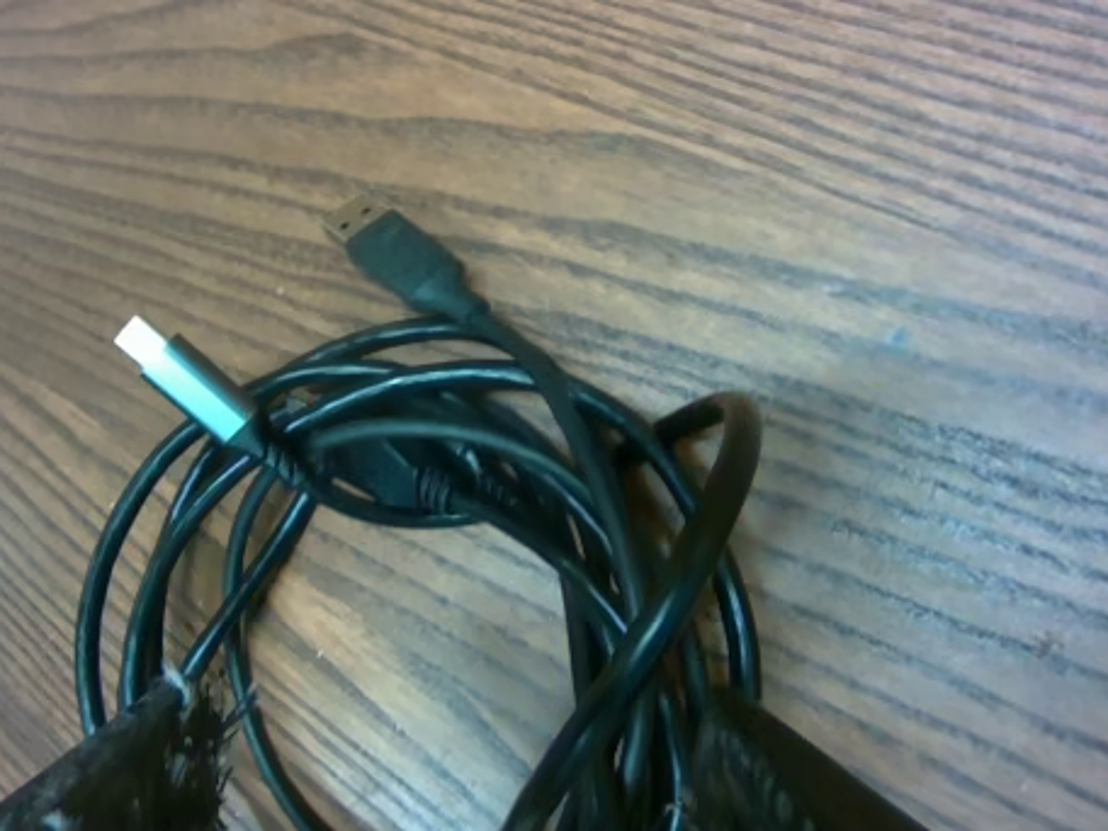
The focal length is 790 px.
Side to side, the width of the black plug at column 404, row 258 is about 0.016m.
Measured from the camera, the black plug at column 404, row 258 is 0.177m away.
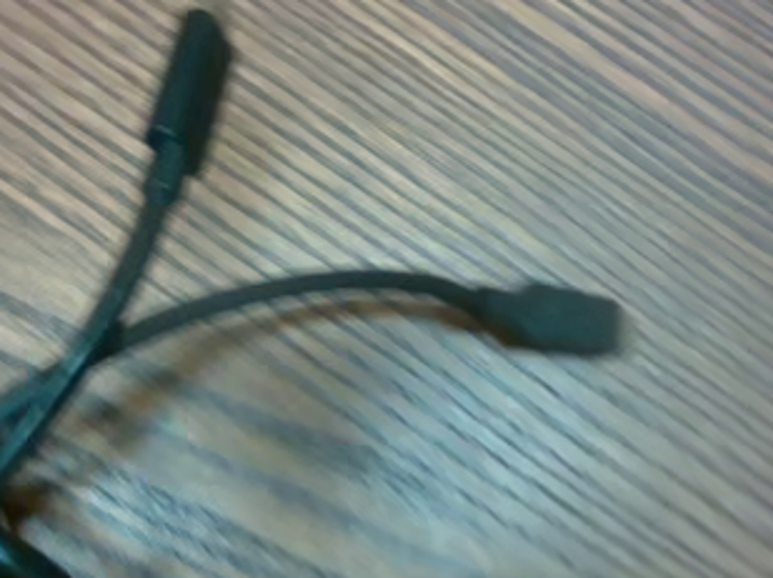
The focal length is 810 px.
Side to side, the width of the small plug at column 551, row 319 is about 0.013m.
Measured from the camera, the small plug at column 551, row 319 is 0.169m away.
